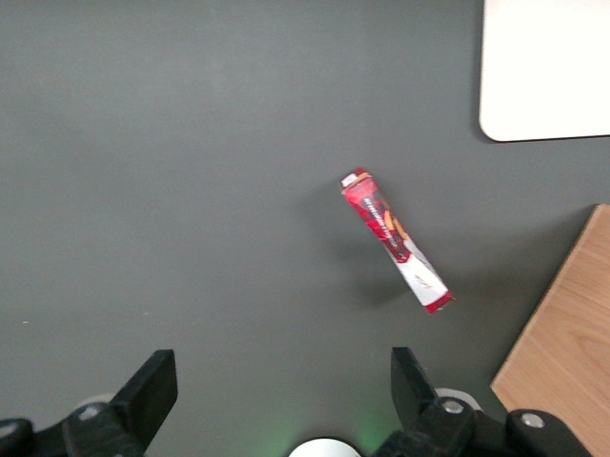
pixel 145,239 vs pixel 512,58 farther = pixel 145,239
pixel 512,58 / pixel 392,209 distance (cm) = 26.5
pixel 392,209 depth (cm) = 57.1
